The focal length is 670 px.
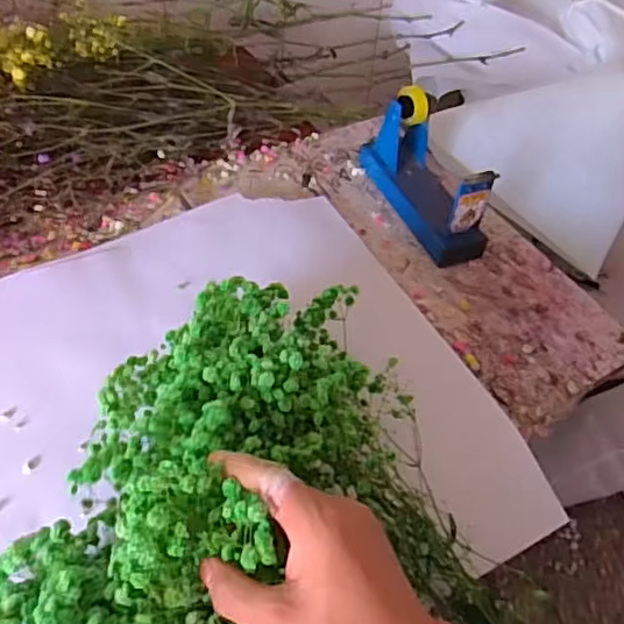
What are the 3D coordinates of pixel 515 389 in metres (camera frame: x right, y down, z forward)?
(0.201, 0.076, 0.665)

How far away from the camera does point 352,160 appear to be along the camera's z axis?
0.885 meters

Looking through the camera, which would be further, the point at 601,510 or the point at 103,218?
the point at 601,510

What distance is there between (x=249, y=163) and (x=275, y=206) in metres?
0.109

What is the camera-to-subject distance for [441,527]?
0.530 metres

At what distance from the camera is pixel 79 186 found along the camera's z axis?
2.492 feet

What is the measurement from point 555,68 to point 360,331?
619mm

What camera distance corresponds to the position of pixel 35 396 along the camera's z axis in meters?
0.598

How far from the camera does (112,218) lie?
2.482 ft

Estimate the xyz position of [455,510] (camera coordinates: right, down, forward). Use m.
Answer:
(0.121, 0.166, 0.576)

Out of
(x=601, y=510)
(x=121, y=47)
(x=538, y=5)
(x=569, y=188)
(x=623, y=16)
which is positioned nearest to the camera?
(x=121, y=47)

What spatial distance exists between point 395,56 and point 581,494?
81.5cm

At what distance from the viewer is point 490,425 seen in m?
0.612

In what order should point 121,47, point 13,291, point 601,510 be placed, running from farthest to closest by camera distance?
1. point 601,510
2. point 121,47
3. point 13,291

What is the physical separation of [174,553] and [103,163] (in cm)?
49.8

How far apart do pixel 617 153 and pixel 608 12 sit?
1.106 ft

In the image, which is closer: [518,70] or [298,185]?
[298,185]

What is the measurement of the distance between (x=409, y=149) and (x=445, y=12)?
42.7cm

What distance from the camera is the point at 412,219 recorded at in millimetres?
800

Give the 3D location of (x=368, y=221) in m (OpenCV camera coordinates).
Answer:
(0.068, -0.109, 0.806)

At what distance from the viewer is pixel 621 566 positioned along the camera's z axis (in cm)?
120.9

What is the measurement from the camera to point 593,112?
79.8 centimetres

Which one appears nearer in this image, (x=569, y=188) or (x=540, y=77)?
(x=569, y=188)
